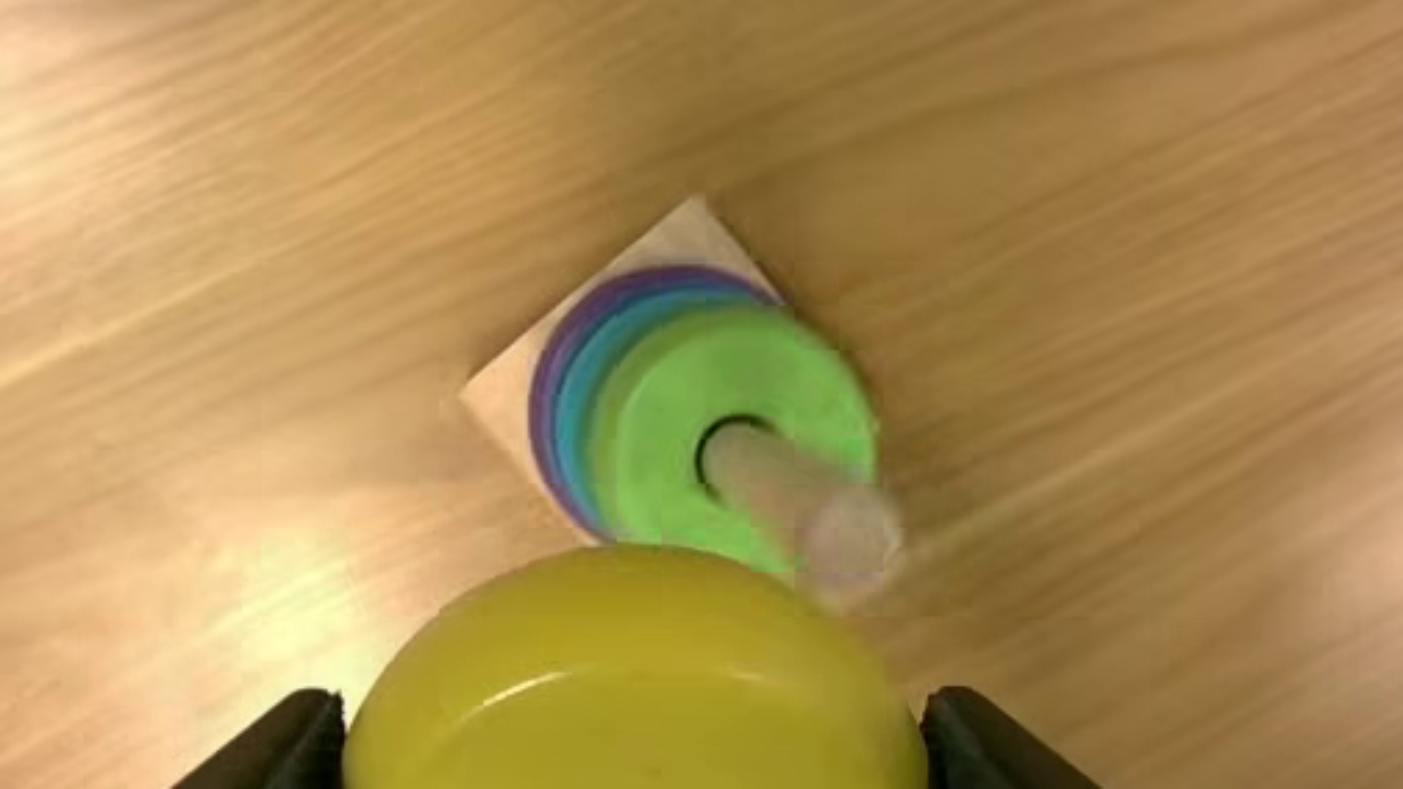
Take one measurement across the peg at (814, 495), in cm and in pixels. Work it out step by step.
Real size: about 1.4 cm
Endpoints: (766, 538), (844, 470)
Size in the image = sqrt((844 - 766)^2 + (538 - 470)^2) = 103 px
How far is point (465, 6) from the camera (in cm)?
30.0
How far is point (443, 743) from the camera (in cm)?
7.7
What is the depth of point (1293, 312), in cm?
33.1
